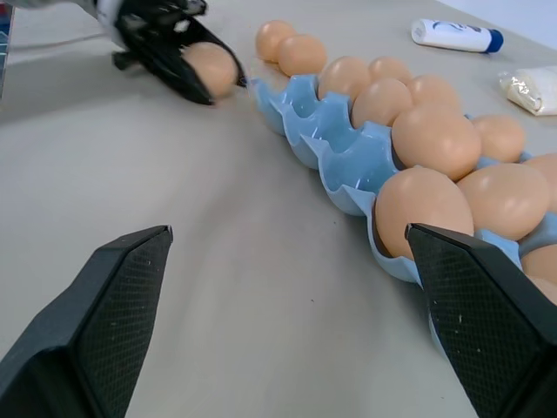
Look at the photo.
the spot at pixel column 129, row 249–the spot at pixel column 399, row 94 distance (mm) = 211
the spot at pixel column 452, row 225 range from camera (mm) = 153
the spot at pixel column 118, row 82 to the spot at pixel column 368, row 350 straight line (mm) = 279
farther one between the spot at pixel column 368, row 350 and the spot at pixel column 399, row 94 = spot at pixel column 399, row 94
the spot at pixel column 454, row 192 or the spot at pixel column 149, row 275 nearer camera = spot at pixel column 149, row 275
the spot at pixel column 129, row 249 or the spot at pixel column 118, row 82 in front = spot at pixel column 129, row 249
